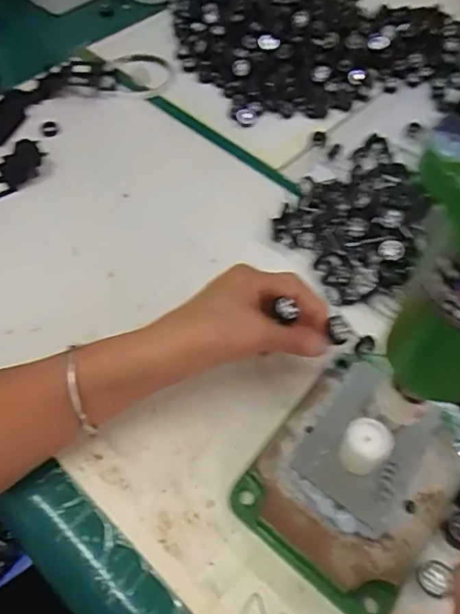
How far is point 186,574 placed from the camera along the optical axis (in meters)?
0.349

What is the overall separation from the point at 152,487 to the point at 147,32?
0.569 metres

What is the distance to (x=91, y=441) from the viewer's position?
38.7 cm

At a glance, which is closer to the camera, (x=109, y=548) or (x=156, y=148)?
(x=109, y=548)

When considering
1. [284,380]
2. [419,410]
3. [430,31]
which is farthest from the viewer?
[430,31]

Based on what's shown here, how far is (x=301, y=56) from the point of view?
595mm

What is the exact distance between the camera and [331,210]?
500mm

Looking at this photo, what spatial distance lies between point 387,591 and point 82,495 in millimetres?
203

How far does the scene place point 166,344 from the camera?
13.58 inches

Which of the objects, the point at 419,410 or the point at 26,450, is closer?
the point at 419,410

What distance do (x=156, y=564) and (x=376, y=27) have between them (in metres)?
0.632

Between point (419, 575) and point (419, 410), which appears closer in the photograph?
point (419, 410)

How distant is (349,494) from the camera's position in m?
0.339

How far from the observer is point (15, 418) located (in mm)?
347

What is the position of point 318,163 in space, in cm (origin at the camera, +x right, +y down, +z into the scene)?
(9.2, -15.0, 55.2)

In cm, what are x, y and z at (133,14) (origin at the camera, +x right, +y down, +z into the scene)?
(-13.1, -39.8, 70.5)

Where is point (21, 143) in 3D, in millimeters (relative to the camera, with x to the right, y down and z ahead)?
(-216, -169, 542)

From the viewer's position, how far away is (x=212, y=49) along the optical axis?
2.049 ft

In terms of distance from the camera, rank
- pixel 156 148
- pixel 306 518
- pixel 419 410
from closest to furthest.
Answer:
pixel 419 410 → pixel 306 518 → pixel 156 148

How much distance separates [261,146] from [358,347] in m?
0.264

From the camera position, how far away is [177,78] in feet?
2.044

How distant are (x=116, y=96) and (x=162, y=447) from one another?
41.4cm

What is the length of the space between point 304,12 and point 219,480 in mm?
516
